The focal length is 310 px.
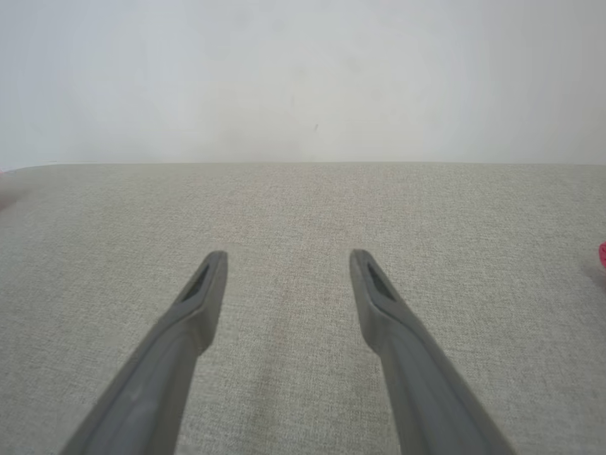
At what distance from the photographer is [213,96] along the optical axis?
1.623ft

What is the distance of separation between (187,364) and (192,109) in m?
0.516

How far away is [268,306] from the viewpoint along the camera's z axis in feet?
0.608

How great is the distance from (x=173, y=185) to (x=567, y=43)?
1.593 feet

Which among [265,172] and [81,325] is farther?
[265,172]

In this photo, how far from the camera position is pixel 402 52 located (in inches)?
16.23

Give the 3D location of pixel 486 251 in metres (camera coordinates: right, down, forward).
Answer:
(0.125, 0.016, 0.209)

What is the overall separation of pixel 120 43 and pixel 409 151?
468 millimetres

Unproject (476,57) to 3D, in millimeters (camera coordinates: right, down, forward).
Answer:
(217, -212, 398)

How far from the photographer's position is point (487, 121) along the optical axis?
43.3cm

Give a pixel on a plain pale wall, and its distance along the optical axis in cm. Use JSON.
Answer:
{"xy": [299, 76], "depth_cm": 45.5}

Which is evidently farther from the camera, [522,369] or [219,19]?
[219,19]

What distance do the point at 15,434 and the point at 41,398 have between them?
0.062 ft

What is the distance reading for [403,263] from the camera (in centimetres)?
20.5

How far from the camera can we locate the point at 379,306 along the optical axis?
8.3cm

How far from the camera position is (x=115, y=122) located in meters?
0.553

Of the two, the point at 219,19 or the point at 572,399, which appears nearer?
the point at 572,399

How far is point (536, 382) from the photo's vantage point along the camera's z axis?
0.455 ft
